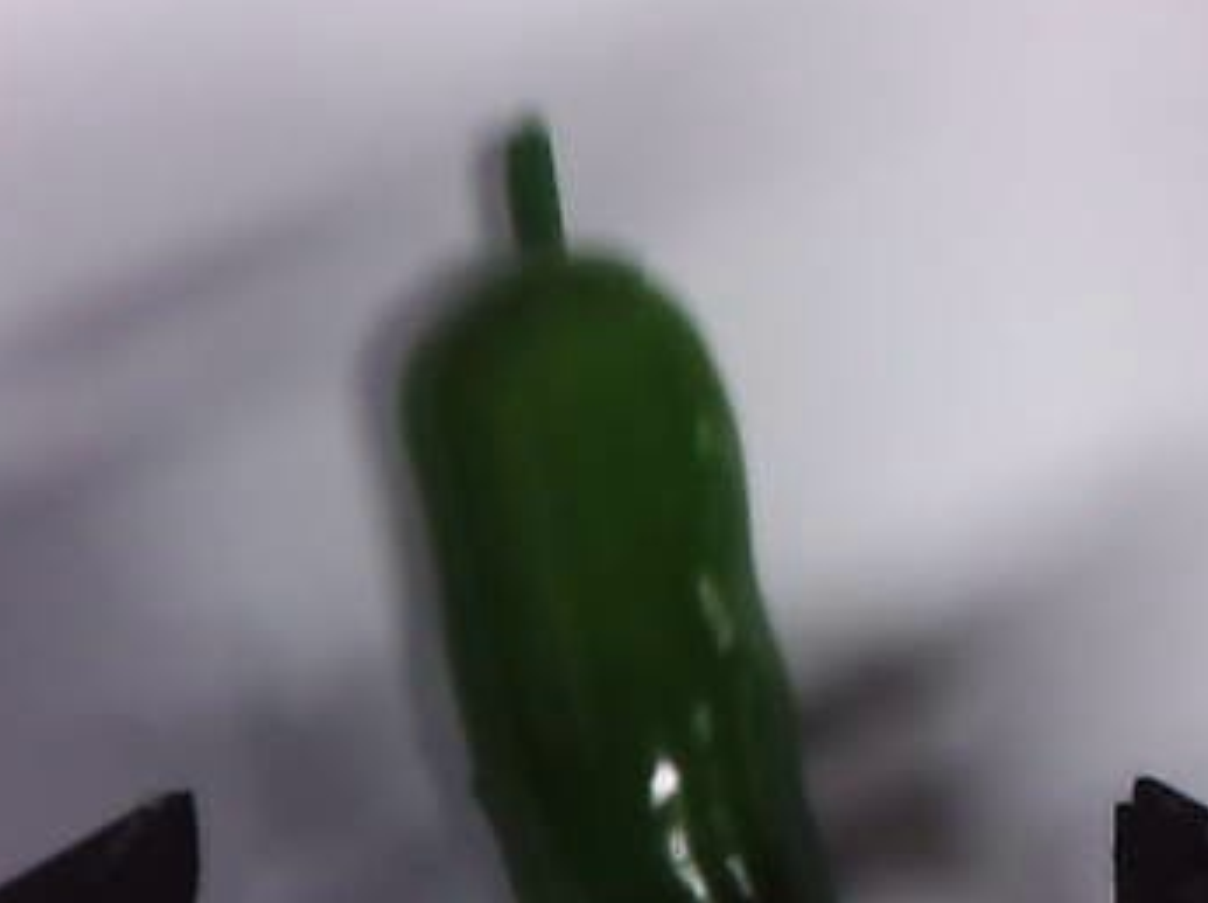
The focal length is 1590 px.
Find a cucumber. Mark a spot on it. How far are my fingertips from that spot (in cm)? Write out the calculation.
Where the fingertips would meet: at (658, 841), depth ≈ 13.3 cm
Cucumber: at (639, 796), depth ≈ 14.6 cm
Ahead = object depth - fingertip depth = 14.6 - 13.3 = 1.3 cm
Right of the fingertips ≈ -0.2 cm
Down from the fingertips ≈ -0.1 cm
Straight-line distance = sqrt(ahead^2 + right^2 + down^2) = sqrt(1.3^2 + (-0.2)^2 + (-0.1)^2) = 1.3 cm
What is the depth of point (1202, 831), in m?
0.109
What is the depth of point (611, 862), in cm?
14.6
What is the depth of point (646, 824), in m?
0.146
